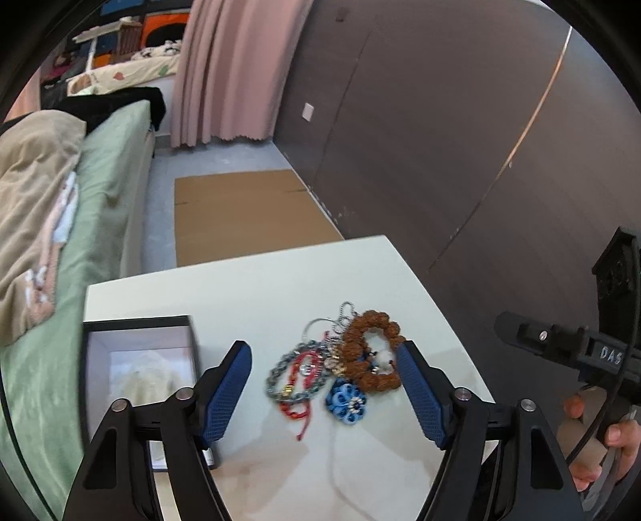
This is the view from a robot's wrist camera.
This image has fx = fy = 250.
Does the spot at pixel (270,77) fall at a range of less than 0.6 m from the camera? no
Estimate depth: the spot at pixel (476,160). 0.495 m
Which object has the greater depth, the spot at pixel (393,316) or the spot at pixel (436,232)? the spot at pixel (436,232)
distance camera the spot at pixel (444,202) 0.619 m
Distance from camera to the spot at pixel (117,305): does it exceed 0.1 m? yes
Say the depth of the spot at pixel (203,354). 0.208 m
